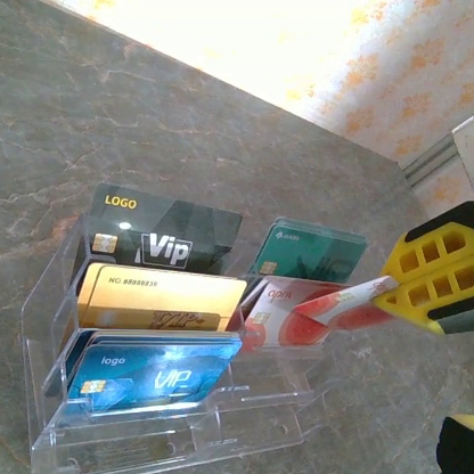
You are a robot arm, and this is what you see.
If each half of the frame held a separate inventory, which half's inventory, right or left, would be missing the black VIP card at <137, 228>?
right
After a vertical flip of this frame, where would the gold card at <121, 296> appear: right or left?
left
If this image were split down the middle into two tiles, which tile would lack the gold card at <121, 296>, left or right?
right
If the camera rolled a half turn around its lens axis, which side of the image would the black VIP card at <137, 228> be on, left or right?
right
